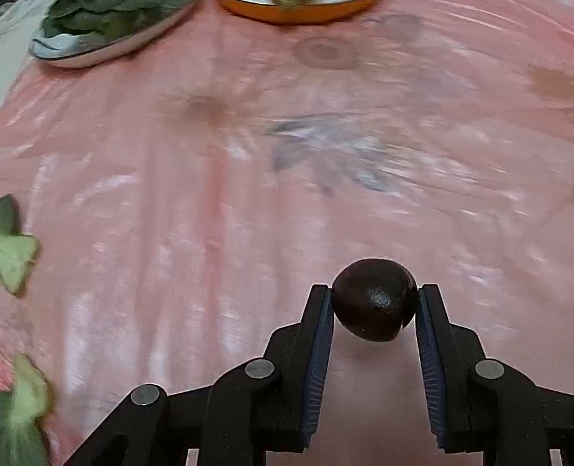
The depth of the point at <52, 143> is 22.4 cm.
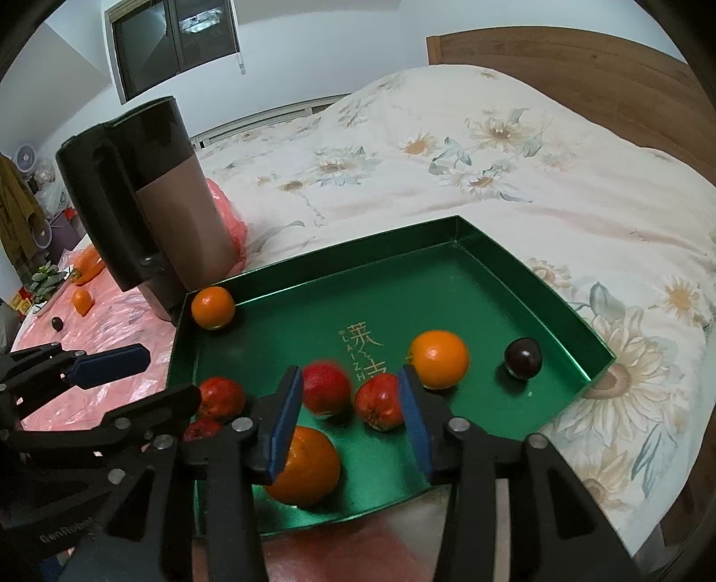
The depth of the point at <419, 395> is 9.4 cm.
